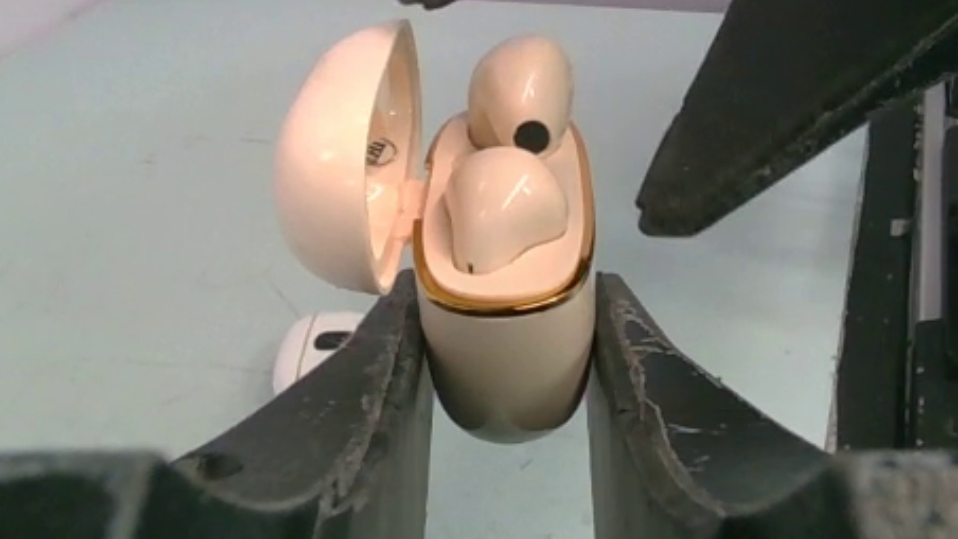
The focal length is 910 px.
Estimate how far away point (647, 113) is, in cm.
59.8
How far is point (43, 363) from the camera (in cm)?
45.1
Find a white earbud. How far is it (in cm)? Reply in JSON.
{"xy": [505, 198], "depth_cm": 10.8}
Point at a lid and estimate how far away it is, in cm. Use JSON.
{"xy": [350, 136], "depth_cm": 10.2}
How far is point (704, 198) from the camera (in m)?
0.14
